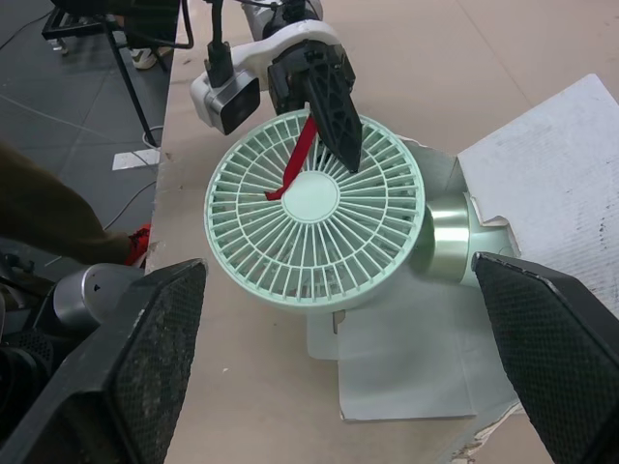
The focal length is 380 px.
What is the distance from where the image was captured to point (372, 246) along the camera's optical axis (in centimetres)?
22.0

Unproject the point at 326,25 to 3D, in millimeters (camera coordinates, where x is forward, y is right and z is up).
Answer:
(250, 12, 138)

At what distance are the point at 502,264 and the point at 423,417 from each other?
0.176 meters

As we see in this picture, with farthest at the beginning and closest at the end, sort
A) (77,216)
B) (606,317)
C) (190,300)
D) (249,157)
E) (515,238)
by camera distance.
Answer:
(77,216) → (249,157) → (515,238) → (190,300) → (606,317)

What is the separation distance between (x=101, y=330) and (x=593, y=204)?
8.02 inches

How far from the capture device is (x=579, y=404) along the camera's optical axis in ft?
0.202

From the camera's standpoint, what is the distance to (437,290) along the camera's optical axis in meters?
0.263

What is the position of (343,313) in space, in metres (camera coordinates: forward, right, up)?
(0.258, 0.024, -0.055)

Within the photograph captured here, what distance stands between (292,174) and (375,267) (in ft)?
0.248

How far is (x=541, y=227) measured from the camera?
0.624 ft

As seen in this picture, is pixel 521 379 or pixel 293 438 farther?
pixel 293 438

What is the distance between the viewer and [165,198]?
33.9 centimetres

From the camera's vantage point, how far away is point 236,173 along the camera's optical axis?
0.243 meters

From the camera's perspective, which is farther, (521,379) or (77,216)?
(77,216)

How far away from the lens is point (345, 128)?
22.3 centimetres

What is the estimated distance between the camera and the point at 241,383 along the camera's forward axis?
244 millimetres

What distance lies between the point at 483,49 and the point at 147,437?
19.98 inches

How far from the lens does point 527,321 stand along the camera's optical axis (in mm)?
76

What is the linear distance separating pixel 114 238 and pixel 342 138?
89.3 cm

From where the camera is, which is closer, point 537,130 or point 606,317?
point 606,317

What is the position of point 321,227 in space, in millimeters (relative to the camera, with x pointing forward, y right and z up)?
(223, 8, 3)

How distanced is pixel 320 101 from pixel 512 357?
0.183 metres

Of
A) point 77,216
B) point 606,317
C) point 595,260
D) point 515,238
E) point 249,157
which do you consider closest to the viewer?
point 606,317
